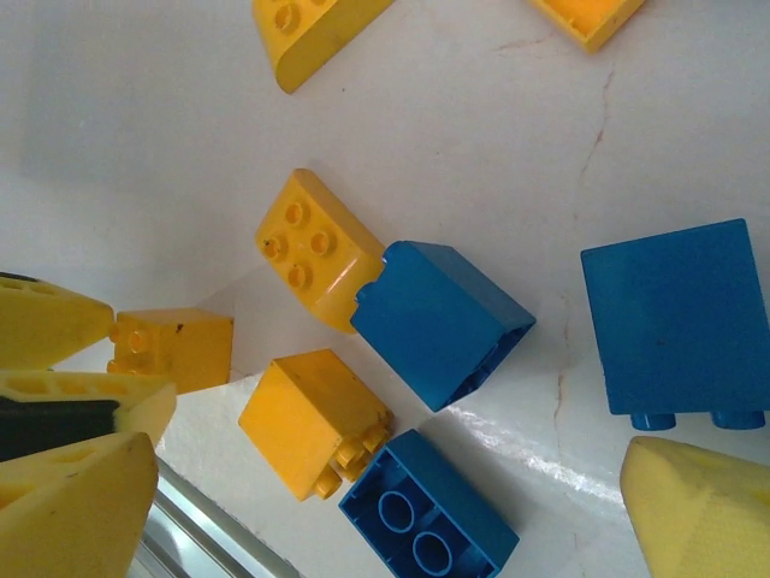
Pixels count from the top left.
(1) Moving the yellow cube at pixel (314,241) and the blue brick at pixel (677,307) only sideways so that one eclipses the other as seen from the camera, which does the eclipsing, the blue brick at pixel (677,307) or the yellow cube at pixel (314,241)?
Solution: The blue brick
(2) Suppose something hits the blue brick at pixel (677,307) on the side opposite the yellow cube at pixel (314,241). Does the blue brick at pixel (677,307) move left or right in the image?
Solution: Left
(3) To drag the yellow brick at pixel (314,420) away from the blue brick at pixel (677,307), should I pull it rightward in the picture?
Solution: No
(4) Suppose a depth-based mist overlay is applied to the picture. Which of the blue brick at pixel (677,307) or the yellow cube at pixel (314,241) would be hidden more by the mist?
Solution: The yellow cube
